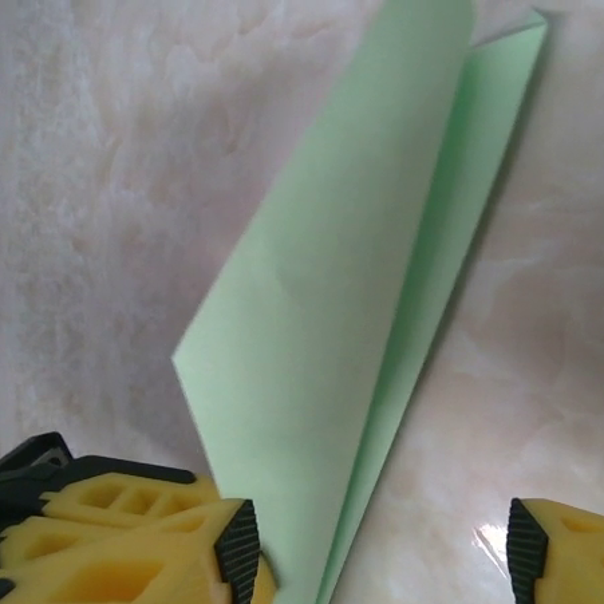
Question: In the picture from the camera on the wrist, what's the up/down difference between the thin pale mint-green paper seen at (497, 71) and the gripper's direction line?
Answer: Up 7.3 cm

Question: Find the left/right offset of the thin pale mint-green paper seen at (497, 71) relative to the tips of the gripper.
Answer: Right 2.7 cm

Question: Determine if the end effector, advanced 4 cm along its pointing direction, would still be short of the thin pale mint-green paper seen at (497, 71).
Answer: Yes

